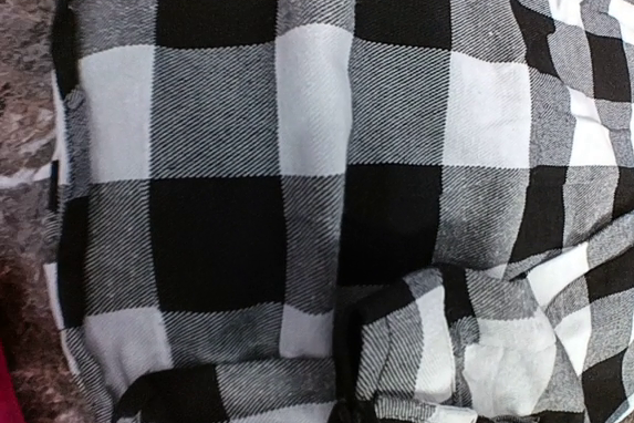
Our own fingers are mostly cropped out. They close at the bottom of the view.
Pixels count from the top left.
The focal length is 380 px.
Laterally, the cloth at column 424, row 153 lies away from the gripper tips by 24 millimetres to the right.
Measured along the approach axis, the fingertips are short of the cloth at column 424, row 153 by 59 millimetres.
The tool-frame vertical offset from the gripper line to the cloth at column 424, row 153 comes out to 56 millimetres up.
